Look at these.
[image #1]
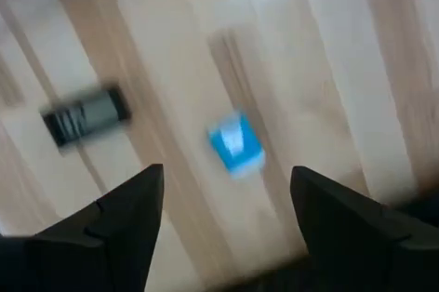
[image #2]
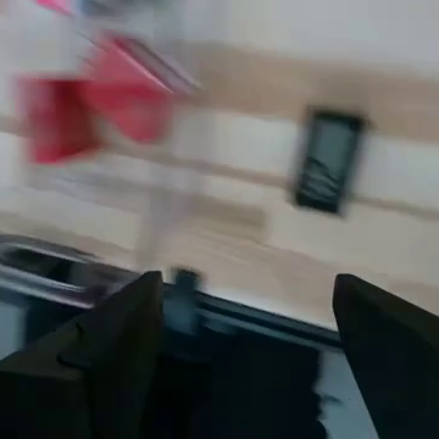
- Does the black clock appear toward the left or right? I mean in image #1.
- Left
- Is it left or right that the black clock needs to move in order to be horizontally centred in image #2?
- Left
